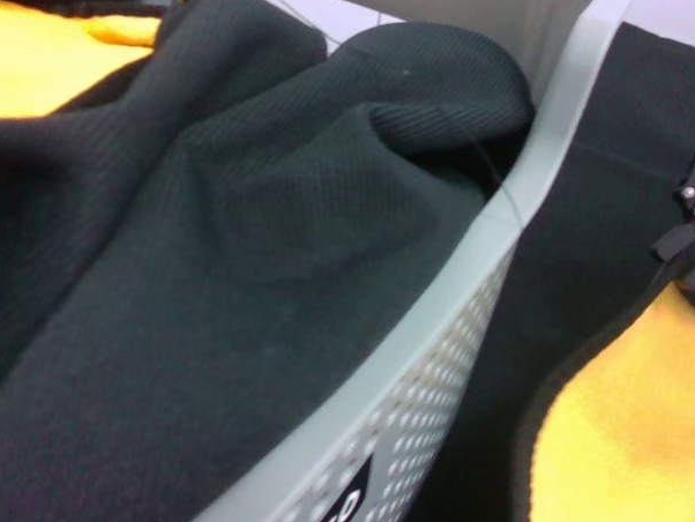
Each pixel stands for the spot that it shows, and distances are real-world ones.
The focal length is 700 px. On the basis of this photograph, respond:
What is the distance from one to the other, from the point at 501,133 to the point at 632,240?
32.2 cm

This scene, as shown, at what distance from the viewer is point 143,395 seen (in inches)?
3.59

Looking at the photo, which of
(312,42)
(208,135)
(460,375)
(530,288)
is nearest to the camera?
(208,135)

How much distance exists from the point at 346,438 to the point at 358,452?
0.04 meters

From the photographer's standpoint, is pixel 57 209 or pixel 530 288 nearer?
pixel 57 209

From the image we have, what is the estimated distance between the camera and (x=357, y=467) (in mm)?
160

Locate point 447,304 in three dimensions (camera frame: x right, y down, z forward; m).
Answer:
(0.019, 0.008, 0.131)

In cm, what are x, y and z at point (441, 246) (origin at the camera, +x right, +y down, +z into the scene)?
(1.8, -0.3, 13.3)

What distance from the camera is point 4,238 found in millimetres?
101

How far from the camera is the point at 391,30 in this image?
18.3 centimetres

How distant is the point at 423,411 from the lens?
0.20m

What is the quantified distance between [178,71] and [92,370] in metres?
0.06

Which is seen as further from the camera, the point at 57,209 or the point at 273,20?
the point at 273,20

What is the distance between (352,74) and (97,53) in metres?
0.14

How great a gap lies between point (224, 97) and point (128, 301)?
0.178 feet

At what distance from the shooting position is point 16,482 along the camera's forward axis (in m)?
0.08

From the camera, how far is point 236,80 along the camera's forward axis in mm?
139

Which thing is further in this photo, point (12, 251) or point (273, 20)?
point (273, 20)

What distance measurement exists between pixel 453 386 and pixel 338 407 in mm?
134

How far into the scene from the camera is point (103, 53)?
0.26 meters

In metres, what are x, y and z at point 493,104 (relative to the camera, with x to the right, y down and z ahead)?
(0.035, -0.038, 0.173)

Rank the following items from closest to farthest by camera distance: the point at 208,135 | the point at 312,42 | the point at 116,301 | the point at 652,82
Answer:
the point at 116,301 → the point at 208,135 → the point at 312,42 → the point at 652,82

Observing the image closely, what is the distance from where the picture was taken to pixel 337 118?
0.14m
